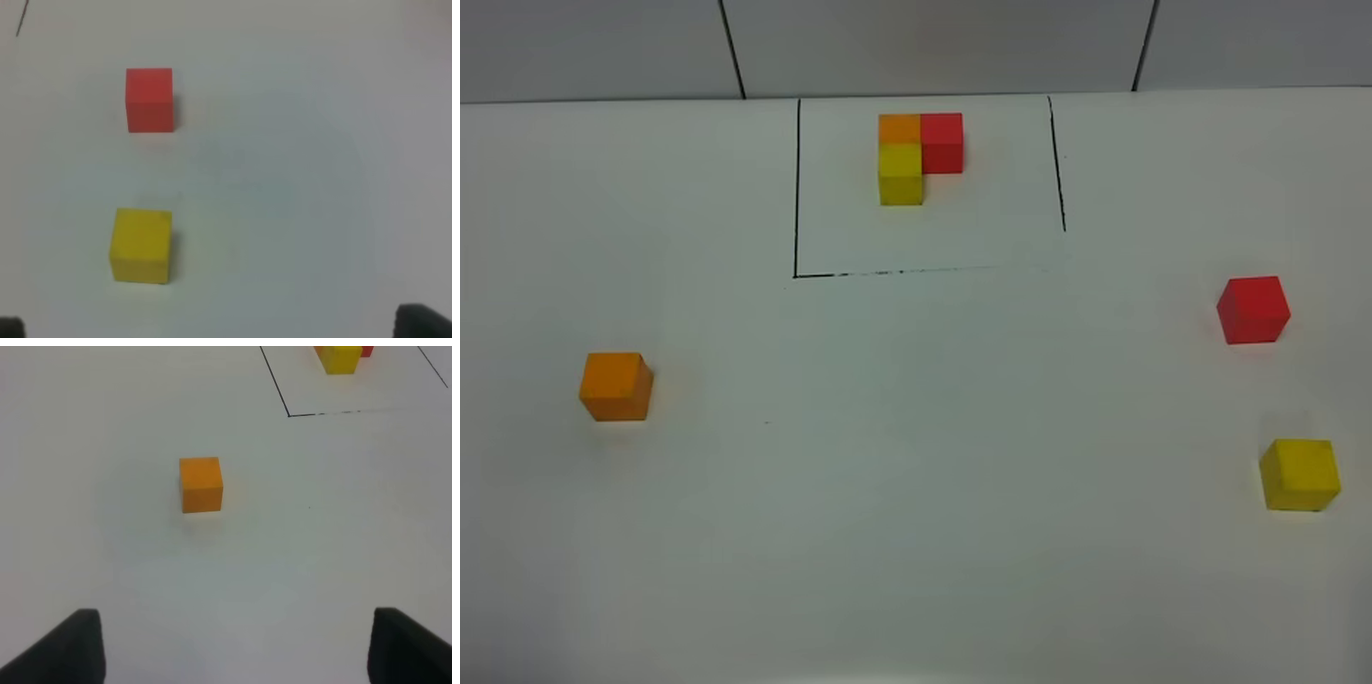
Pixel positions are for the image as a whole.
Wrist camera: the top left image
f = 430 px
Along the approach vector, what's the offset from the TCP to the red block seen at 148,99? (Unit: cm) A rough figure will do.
~35 centimetres
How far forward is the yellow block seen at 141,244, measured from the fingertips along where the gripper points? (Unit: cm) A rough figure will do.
~21 centimetres
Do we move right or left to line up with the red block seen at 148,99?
Left
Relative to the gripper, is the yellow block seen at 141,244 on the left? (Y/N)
Y
